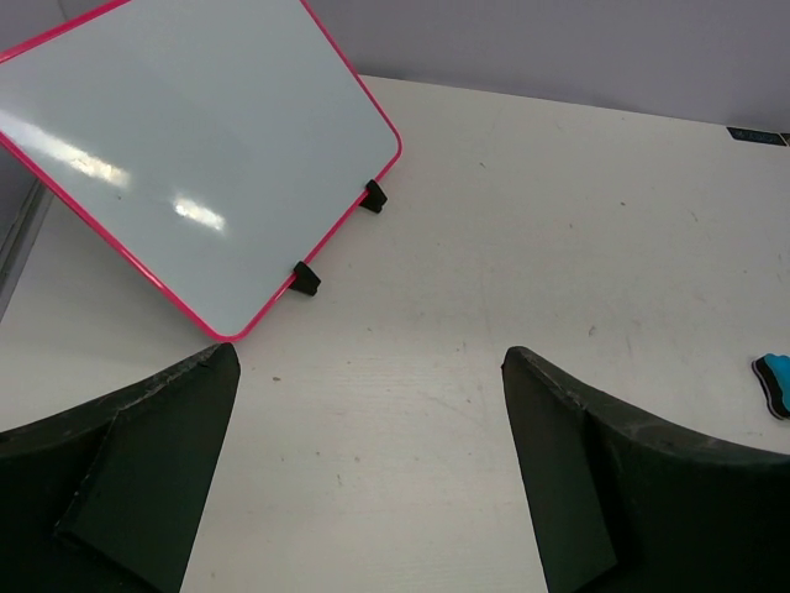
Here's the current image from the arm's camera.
**How far forward must the end effector still travel before its fingertips draw level with the whiteboard at 210,132? Roughly is fine.**
roughly 327 millimetres

**Determine the left-right offset of the whiteboard at 210,132 from the fingertips. Roughly is fine.**
left by 162 millimetres

